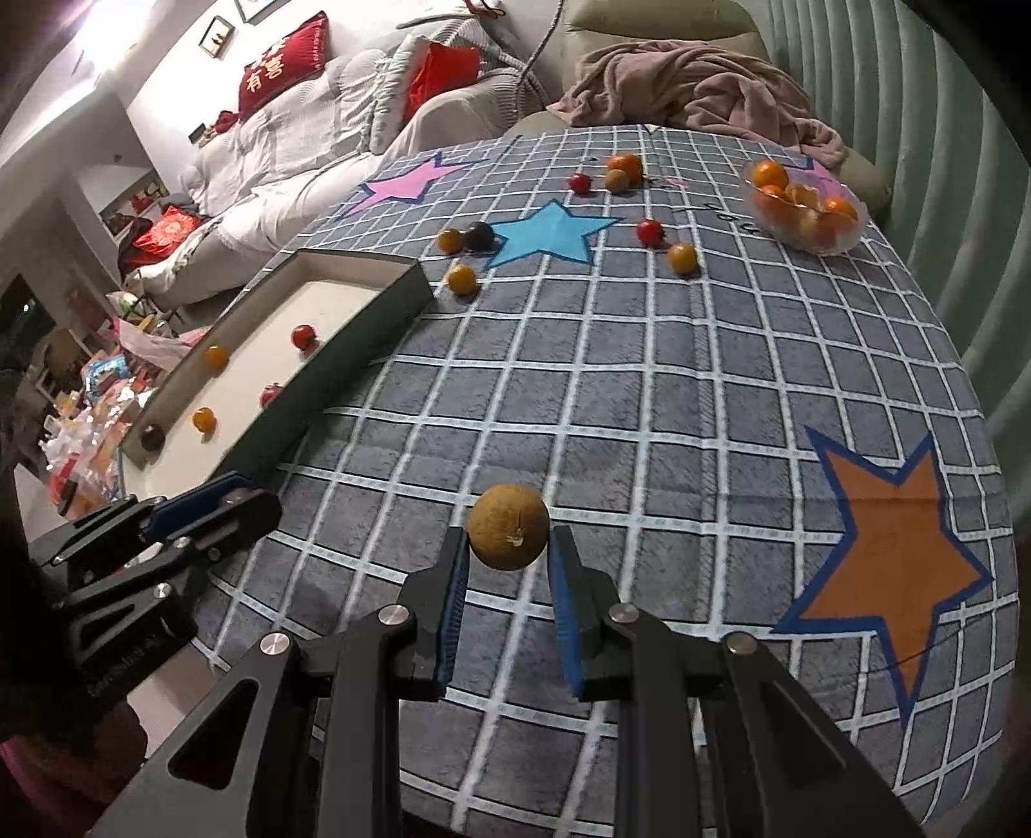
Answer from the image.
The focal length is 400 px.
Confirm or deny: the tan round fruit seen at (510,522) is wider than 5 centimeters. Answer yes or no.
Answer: No.
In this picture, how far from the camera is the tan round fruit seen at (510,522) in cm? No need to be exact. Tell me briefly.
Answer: Estimated at 11 centimeters.
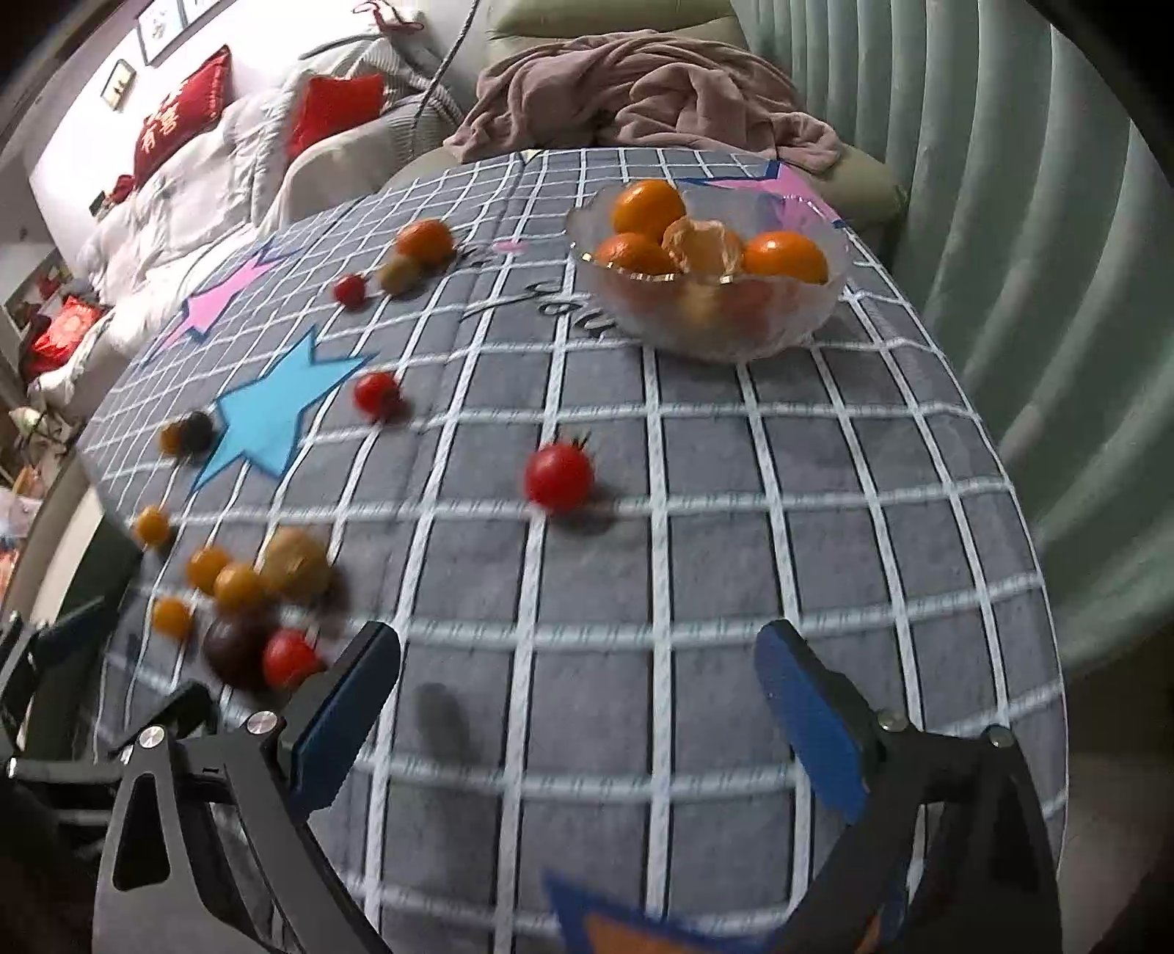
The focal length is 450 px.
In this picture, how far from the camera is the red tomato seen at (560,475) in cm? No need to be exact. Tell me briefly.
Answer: Estimated at 14 centimeters.
